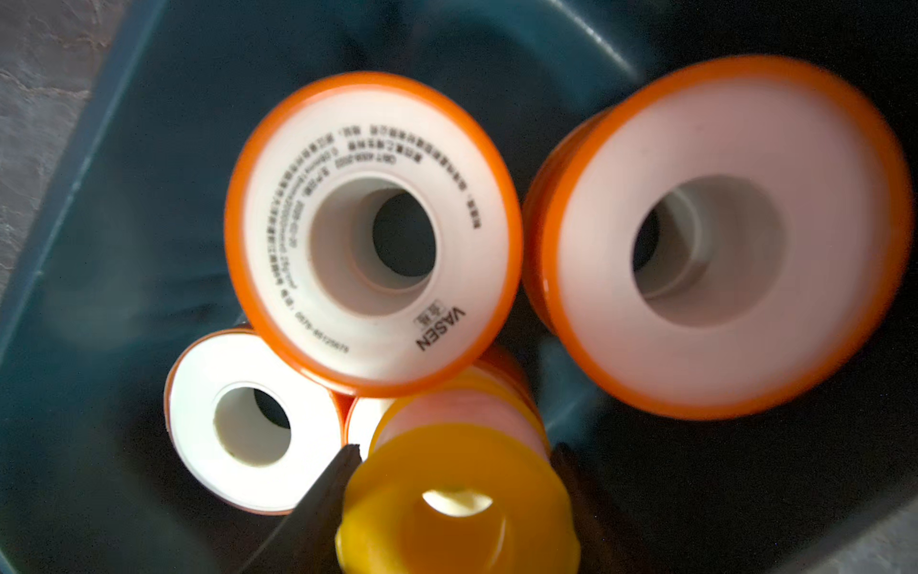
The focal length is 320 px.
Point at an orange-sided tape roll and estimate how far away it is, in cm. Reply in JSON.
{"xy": [750, 148], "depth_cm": 6.4}
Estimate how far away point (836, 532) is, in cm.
6.3
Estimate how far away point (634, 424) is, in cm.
11.0
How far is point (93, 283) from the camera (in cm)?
8.5
